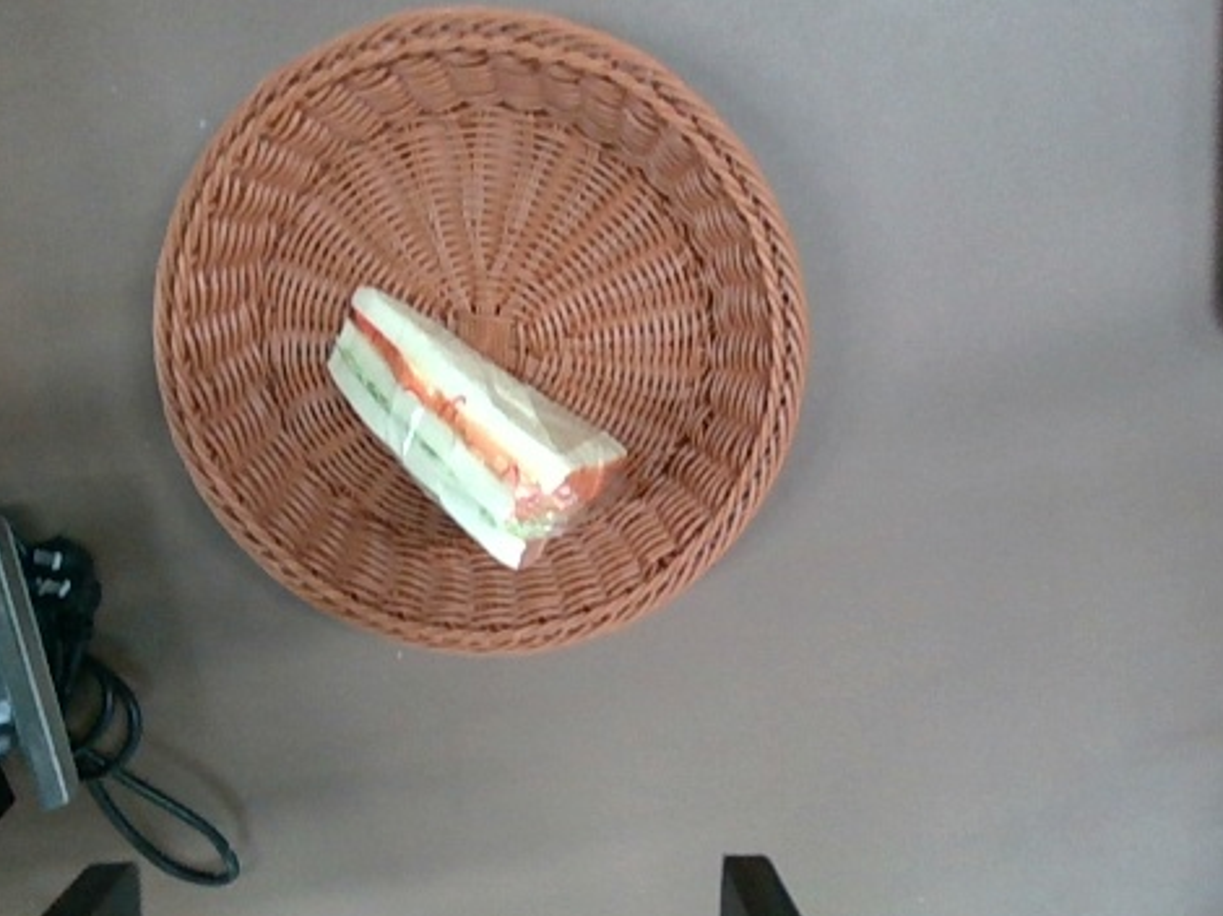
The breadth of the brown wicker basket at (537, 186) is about two hundred eighty-nine millimetres.
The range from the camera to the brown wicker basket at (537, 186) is four hundred sixty-eight millimetres.
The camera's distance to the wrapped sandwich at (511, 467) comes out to four hundred six millimetres.
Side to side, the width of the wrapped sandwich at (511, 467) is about sixty-three millimetres.
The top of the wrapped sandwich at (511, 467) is one hundred twenty-four millimetres above the table.
